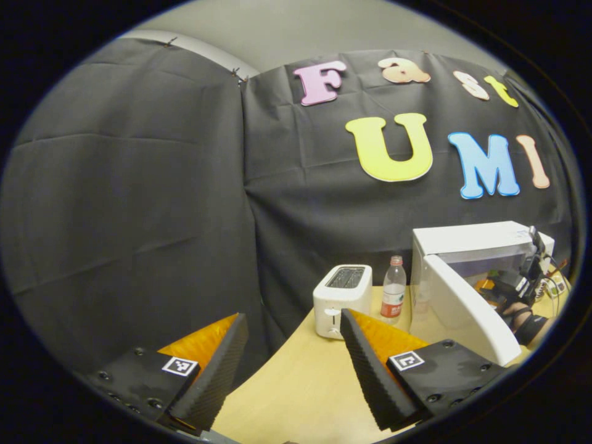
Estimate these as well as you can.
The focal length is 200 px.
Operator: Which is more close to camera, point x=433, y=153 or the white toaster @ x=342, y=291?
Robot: Should be the white toaster @ x=342, y=291.
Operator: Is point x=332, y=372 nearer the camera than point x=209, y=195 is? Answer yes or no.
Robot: yes
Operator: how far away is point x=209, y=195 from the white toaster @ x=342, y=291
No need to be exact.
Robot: roughly 579 mm
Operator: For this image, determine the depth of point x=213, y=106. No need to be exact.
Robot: The camera is 713 mm from point x=213, y=106.
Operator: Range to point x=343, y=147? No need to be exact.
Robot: It's 749 mm away.
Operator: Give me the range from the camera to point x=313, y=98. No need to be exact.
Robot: Roughly 807 mm from the viewpoint.
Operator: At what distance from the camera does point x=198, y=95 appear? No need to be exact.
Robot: 649 mm.
